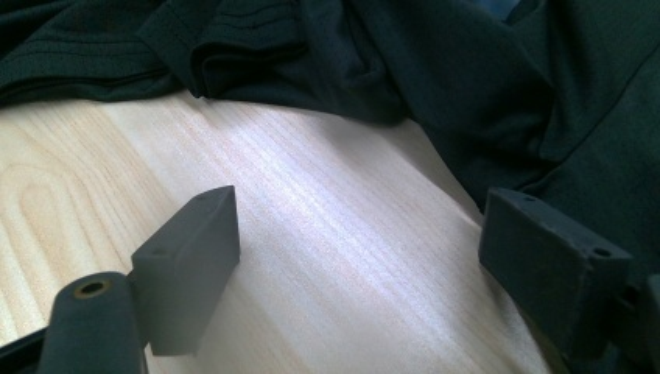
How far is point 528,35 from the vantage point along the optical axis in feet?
0.448

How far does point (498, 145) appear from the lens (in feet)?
0.353

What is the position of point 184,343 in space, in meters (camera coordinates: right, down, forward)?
(-0.029, 0.031, 0.067)

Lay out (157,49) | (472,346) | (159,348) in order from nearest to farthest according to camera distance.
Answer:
(159,348) < (472,346) < (157,49)

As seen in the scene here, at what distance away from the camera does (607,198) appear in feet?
0.352

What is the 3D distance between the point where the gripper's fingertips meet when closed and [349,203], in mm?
6

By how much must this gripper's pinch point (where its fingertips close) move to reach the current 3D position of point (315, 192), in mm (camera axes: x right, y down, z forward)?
(-14, -7, 7)

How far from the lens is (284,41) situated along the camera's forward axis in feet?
0.435

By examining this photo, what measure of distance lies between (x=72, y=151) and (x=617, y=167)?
0.643 feet

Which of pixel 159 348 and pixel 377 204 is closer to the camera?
pixel 159 348

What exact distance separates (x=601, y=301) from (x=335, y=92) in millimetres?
93

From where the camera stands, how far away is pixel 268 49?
0.433 feet

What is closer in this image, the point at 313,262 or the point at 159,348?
the point at 159,348

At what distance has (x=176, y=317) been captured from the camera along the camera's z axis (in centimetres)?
6.4

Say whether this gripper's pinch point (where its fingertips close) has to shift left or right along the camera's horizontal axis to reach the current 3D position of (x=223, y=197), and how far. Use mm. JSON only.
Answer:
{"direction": "left", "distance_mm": 36}

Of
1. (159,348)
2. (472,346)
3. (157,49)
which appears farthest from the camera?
(157,49)

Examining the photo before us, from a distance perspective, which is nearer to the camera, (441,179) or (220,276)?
(220,276)

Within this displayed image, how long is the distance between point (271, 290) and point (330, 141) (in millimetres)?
59

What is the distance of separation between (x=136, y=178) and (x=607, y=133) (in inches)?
6.69

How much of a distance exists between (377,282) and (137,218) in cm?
8.3

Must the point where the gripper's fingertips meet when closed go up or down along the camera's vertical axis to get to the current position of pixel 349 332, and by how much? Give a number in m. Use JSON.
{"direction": "down", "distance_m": 0.034}

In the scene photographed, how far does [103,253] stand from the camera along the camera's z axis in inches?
4.32

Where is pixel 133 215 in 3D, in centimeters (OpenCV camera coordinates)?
(-6.7, 1.0, 11.6)

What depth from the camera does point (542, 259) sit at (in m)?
0.071

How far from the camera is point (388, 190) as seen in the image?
11.9cm

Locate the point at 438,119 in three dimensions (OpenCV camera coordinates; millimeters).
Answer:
(36, -23, 111)

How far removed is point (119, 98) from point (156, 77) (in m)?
0.018
